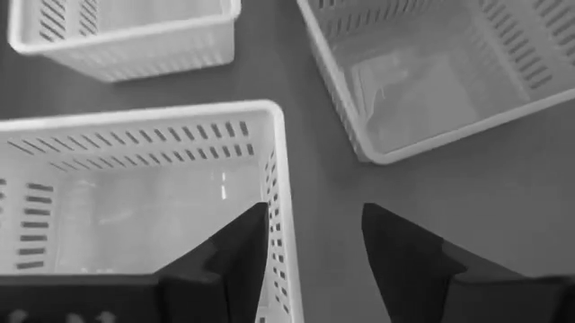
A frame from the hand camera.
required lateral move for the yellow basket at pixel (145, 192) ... Left
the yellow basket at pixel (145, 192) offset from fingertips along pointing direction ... 62 mm
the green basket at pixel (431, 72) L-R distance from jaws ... Right 87 mm
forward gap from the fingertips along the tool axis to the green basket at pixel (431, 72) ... 112 mm
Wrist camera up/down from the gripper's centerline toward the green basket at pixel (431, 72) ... Up
